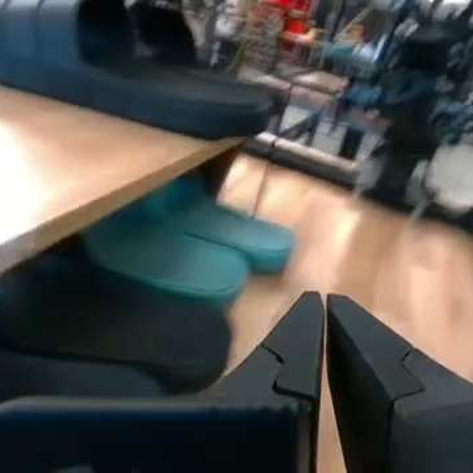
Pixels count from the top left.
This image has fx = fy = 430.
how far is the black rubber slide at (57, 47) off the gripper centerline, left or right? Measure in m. Best guess: 0.165 m left.
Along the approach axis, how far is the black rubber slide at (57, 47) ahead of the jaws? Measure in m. About 0.206 m along the axis.
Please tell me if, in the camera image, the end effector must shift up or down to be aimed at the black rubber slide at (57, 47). Should be up.
